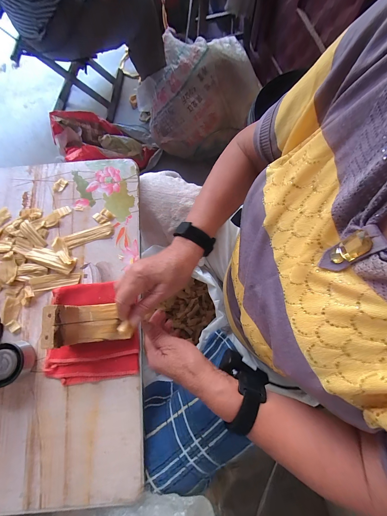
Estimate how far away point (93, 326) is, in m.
0.31
